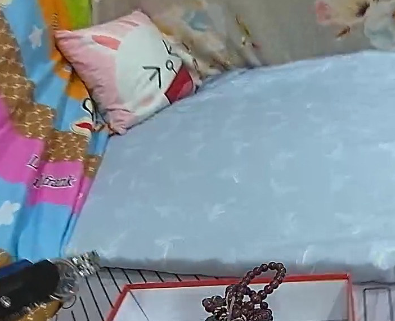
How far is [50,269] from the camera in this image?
162 millimetres

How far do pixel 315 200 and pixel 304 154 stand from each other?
131 mm

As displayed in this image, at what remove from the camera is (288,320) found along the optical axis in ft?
0.989

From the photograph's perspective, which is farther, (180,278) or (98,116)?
(98,116)

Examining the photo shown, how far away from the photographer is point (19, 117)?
69.6cm

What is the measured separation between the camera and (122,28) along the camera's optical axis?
97.0 centimetres

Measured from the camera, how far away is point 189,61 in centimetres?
112.7

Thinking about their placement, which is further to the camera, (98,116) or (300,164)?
(98,116)

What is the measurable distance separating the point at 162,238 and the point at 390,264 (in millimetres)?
280

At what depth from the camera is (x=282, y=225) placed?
39.7 cm

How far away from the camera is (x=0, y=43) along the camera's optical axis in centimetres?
65.2

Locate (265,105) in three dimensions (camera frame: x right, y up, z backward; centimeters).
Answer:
(15.4, 13.2, -79.7)

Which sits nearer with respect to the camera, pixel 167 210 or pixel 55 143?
pixel 167 210

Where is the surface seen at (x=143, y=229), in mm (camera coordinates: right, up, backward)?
(-75, -94, -475)

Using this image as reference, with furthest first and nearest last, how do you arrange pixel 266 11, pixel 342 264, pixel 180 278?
1. pixel 266 11
2. pixel 180 278
3. pixel 342 264

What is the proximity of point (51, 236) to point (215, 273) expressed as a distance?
0.956 feet

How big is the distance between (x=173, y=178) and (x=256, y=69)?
60.5 centimetres

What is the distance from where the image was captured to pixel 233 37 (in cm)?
104.9

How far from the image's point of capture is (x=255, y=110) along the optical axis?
2.550 feet

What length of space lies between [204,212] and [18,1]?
0.674 m

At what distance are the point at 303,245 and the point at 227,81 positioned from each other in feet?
2.489

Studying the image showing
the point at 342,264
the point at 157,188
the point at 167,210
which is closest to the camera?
the point at 342,264

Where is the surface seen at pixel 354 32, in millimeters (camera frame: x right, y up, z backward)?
(436, 402, -906)
